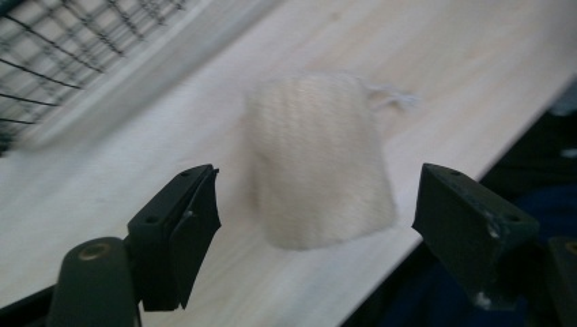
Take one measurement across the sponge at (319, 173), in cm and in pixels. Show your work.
Actual span ≈ 7.1 cm
Edges: (298, 77), (334, 242)
Span in the image = √((334 − 298)² + (242 − 77)²) = 169 px
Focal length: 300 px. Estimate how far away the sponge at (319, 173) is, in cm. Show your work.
Distance = focal length × actual span / span in the image = 300 × 7.1 / 169 = 12.6 cm
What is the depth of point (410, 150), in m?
0.200
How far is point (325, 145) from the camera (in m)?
0.123
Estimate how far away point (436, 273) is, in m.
0.255
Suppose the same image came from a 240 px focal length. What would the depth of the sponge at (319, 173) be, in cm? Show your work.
Distance = focal length × actual span / span in the image = 240 × 7.1 / 169 = 10.1 cm
